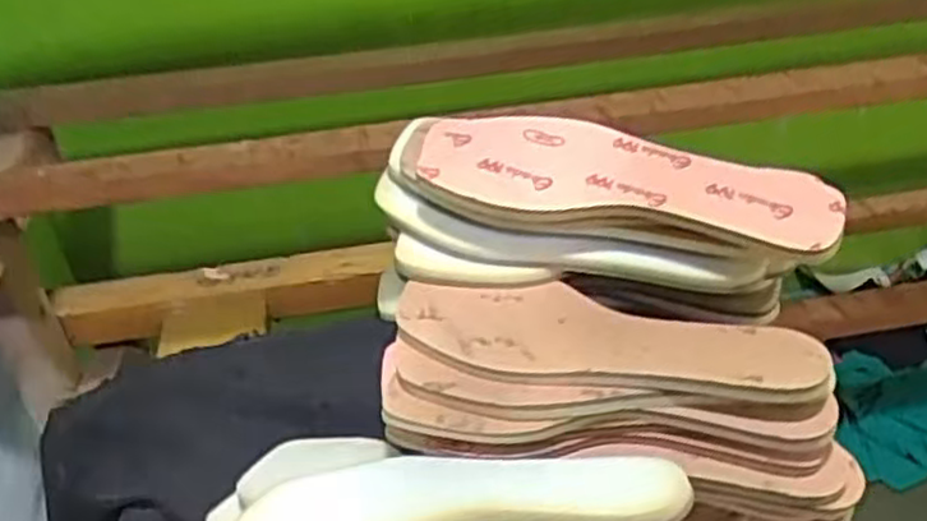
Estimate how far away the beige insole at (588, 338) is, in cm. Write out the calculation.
Opposite edges: (397, 322), (826, 349)
True size ≈ 24.8 cm
Size in the image = √((826 − 397)² + (349 − 322)²) = 430 px
Focal length ≈ 900 px
Distance = focal length × true size ÷ size in the image = 900 × 24.8 ÷ 430 = 51.9 cm
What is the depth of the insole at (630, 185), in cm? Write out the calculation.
Opposite edges: (418, 152), (846, 208)
True size ≈ 25.5 cm
Size in the image = √((846 − 418)² + (208 − 152)²) = 432 px
Distance = focal length × true size ÷ size in the image = 900 × 25.5 ÷ 432 = 53.1 cm
